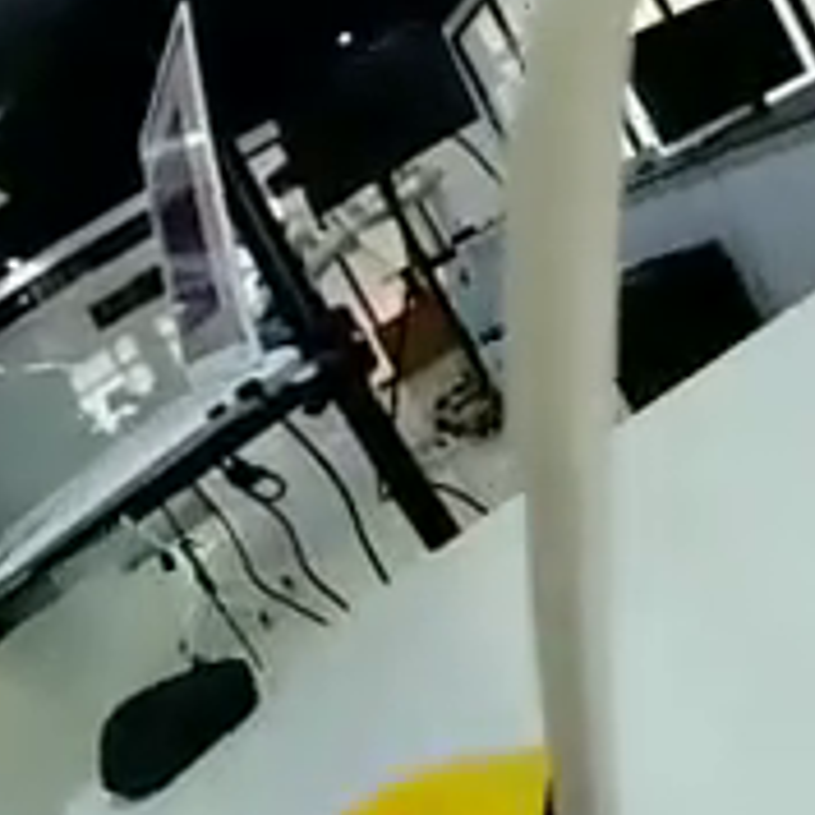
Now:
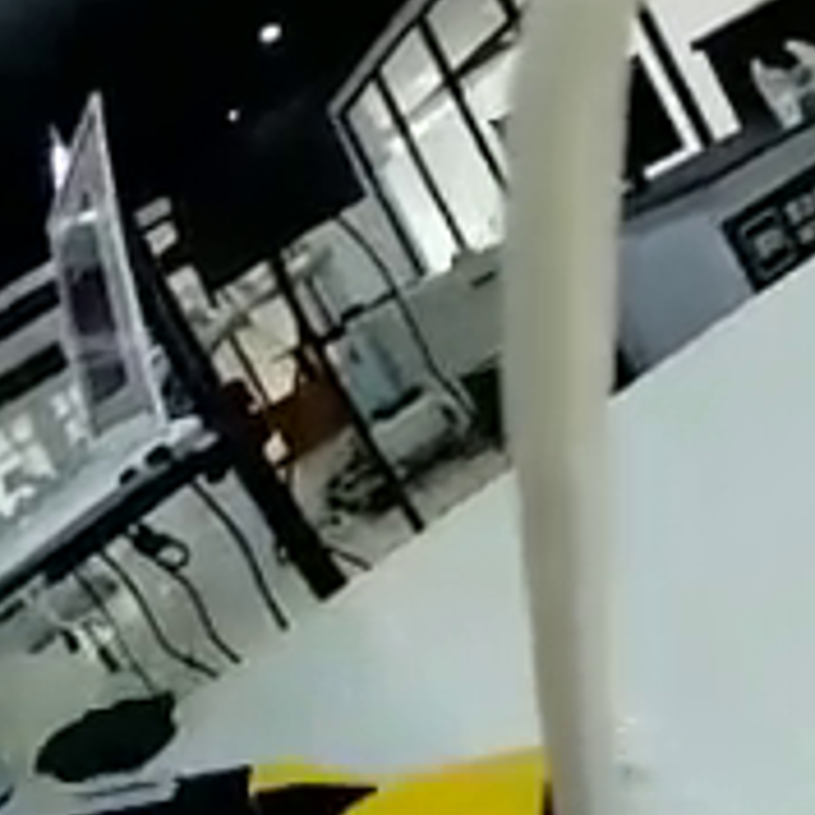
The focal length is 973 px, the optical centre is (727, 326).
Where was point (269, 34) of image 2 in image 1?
out of view
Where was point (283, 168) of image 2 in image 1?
[394, 90]
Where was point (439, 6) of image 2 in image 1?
out of view
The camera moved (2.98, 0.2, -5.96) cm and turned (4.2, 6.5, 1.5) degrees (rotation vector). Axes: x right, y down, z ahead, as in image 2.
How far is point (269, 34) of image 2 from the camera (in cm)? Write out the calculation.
In image 1: out of view, so can't triangulate
Estimated depth ≈ 483.7 cm
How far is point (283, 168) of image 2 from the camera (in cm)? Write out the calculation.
In image 1: (394, 90)
Lens distortion: too large to triangulate
Estimated depth ≈ 240.0 cm
